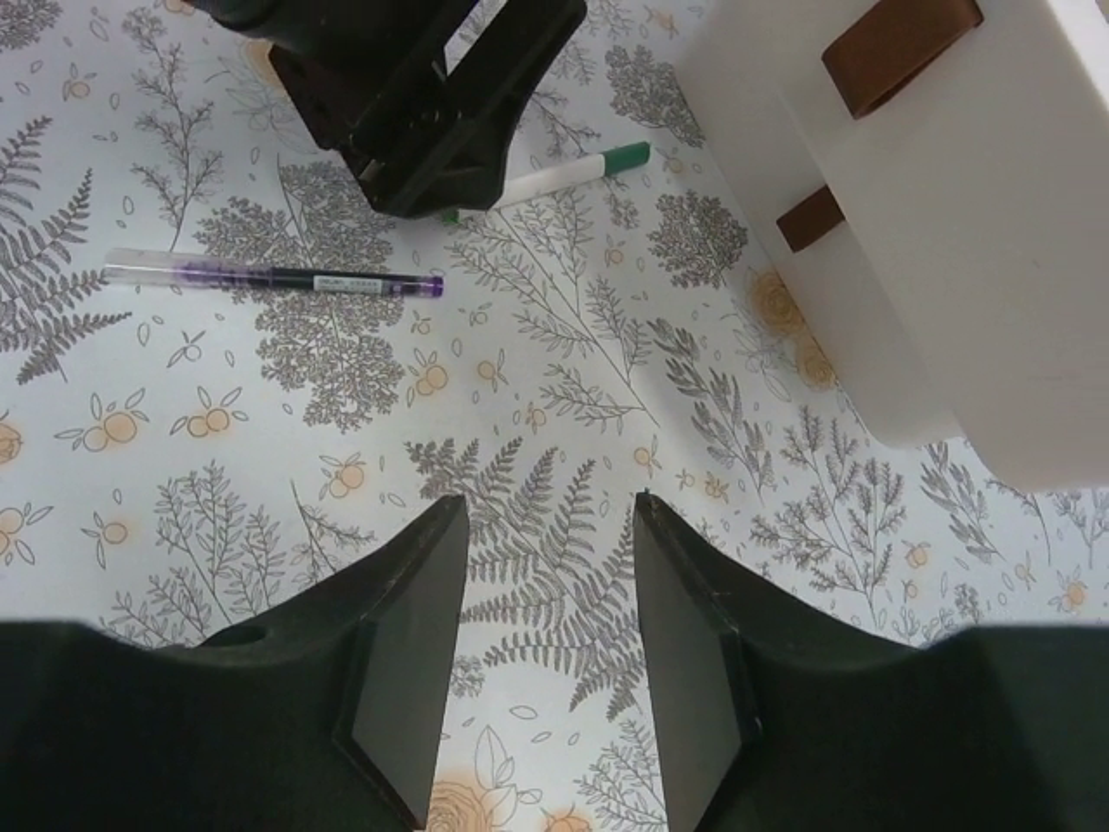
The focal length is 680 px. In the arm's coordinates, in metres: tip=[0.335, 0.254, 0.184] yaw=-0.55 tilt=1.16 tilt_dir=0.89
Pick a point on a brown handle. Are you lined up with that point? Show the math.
Brown handle: pixel (898, 35)
Where the gripper would land if it went straight down: (444, 561)
Offset right in the picture ≈ 0.082 m
Offset up in the picture ≈ 0.119 m
Picture right, in the arm's axes = (cos(yaw), sin(yaw)) = (cos(-0.55), sin(-0.55)) = (0.853, -0.523)
Picture up, in the arm's axes = (-sin(yaw), cos(yaw)) = (0.523, 0.853)
Move = offset right · picture right + offset up · picture up = 0.082 · (0.853, -0.523) + 0.119 · (0.523, 0.853) = (0.132, 0.059) m
New position = tip + move = (0.335, 0.254) + (0.132, 0.059) = (0.467, 0.313) m
Length of the move = √(0.132² + 0.059²) = 0.145 m
Lined up (within 0.02 m)? 0.145 ≥ 0.02, so no
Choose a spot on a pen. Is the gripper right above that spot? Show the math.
Pen: pixel (132, 267)
Where the gripper would land if it went straight down: (444, 561)
Offset right in the picture ≈ -0.138 m
Offset up in the picture ≈ 0.117 m
Picture right, in the arm's axes = (cos(yaw), sin(yaw)) = (cos(-0.55), sin(-0.55)) = (0.853, -0.523)
Picture up, in the arm's axes = (-sin(yaw), cos(yaw)) = (0.523, 0.853)
Move = offset right · picture right + offset up · picture up = -0.138 · (0.853, -0.523) + 0.117 · (0.523, 0.853) = (-0.057, 0.172) m
New position = tip + move = (0.335, 0.254) + (-0.057, 0.172) = (0.278, 0.426) m
Length of the move = √((-0.057)² + 0.172²) = 0.181 m
Lined up (within 0.02 m)? 0.181 ≥ 0.02, so no
